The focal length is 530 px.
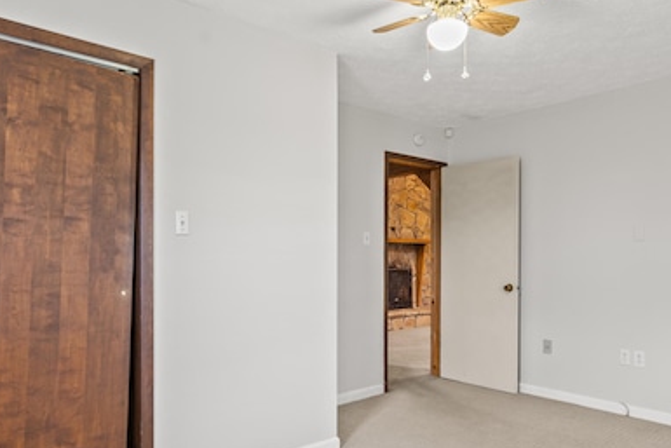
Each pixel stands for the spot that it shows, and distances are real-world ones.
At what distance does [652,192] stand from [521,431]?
1.87 meters

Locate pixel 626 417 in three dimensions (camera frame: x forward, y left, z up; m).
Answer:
(3.72, -2.03, -1.37)

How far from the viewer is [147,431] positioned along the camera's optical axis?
2.24 m

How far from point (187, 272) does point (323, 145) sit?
43.5 inches

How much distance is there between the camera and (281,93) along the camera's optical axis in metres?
2.87

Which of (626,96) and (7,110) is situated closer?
(7,110)

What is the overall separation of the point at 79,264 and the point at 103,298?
0.18 meters

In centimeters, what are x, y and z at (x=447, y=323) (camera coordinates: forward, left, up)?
(488, -102, -93)

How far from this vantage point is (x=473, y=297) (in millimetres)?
4693

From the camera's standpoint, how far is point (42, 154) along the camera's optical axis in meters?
2.06

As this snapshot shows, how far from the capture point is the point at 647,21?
2868 millimetres

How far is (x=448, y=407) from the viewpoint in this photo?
394 cm

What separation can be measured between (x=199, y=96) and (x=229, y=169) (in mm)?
362

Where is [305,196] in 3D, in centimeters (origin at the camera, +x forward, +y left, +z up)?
(294, 17, 14)

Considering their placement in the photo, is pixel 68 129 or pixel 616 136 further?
pixel 616 136

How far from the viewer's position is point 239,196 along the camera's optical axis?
2.64 m

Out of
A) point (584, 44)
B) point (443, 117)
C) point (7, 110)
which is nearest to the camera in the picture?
point (7, 110)

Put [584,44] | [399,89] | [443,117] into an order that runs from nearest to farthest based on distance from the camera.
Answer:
[584,44]
[399,89]
[443,117]

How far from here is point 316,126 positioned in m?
3.03

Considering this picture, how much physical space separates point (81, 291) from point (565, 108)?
373 cm

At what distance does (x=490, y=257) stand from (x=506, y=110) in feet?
3.97

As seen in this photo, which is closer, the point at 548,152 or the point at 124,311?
the point at 124,311

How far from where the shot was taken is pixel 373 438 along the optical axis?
126 inches
